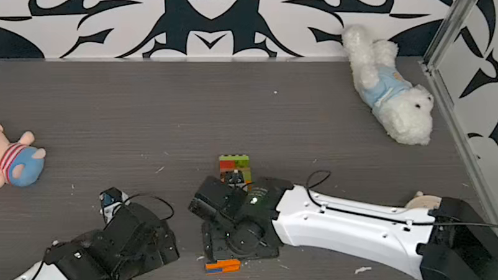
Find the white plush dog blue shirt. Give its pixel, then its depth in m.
(403, 107), 1.020 m
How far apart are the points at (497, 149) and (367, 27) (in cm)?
40.1
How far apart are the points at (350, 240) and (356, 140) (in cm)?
58.8
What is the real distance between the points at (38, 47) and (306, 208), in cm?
91.4
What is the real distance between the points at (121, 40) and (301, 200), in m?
0.771
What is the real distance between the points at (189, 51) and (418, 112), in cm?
57.2
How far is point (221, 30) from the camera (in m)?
1.197
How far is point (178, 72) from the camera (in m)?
1.261
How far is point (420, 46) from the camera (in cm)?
124.4
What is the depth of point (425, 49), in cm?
126.6
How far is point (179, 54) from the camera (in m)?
1.267
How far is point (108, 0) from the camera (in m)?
1.096
